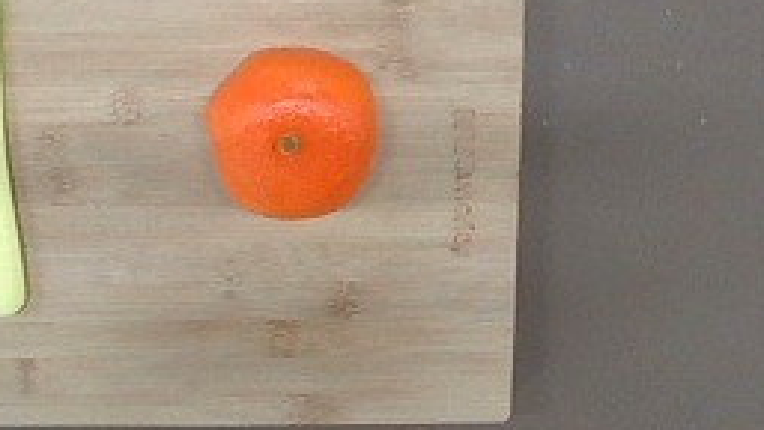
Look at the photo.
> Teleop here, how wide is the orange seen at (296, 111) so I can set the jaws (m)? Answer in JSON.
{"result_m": 0.068}
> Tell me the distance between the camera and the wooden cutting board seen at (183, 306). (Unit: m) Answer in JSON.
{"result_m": 0.541}
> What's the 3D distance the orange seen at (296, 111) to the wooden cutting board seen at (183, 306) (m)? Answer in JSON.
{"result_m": 0.129}
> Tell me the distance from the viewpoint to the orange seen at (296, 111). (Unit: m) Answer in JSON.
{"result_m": 0.466}
